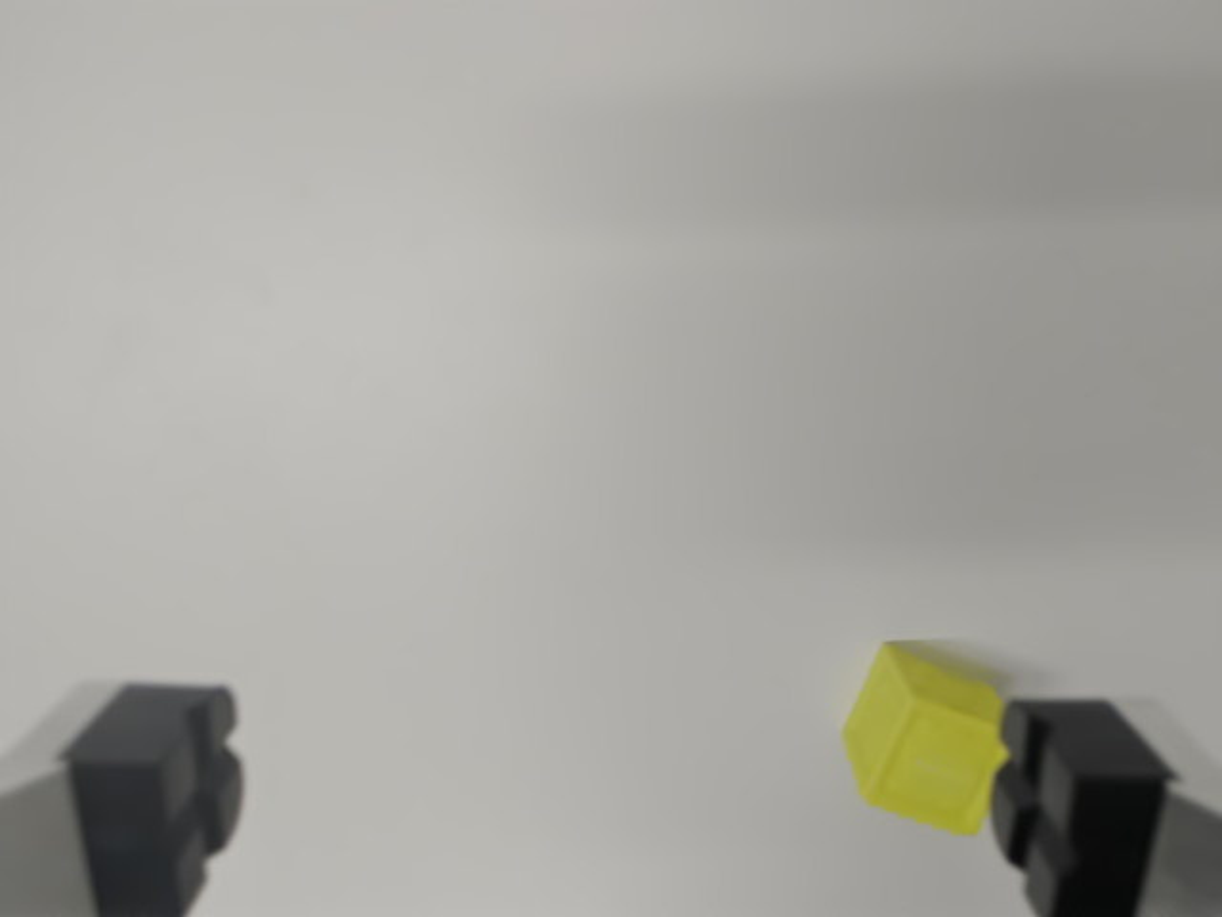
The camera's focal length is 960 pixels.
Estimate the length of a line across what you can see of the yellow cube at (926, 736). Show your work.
Actual span ≈ 8.5 cm
Edge pixels: (901, 814), (956, 650)
Span in pixels = √((956 − 901)² + (814 − 650)²) = 173 px
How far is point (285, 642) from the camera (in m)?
0.482
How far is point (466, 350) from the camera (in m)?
0.440
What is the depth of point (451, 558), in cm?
46.7
